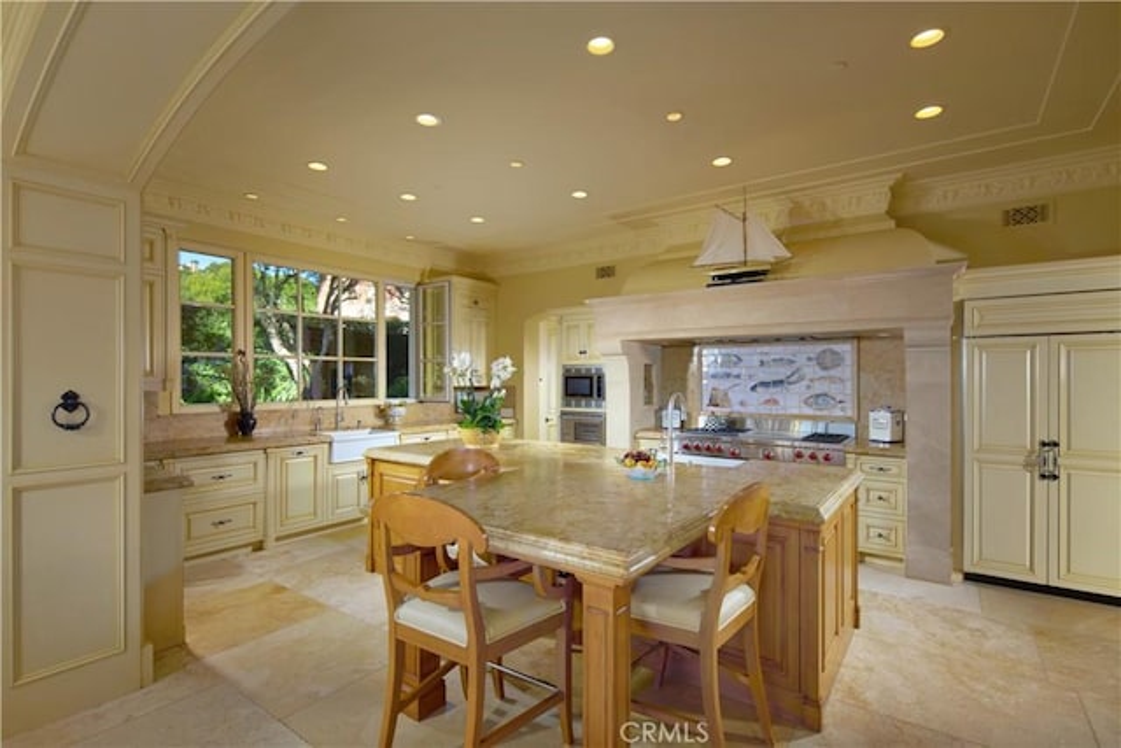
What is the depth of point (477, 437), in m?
3.434
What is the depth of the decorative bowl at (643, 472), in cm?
242.4
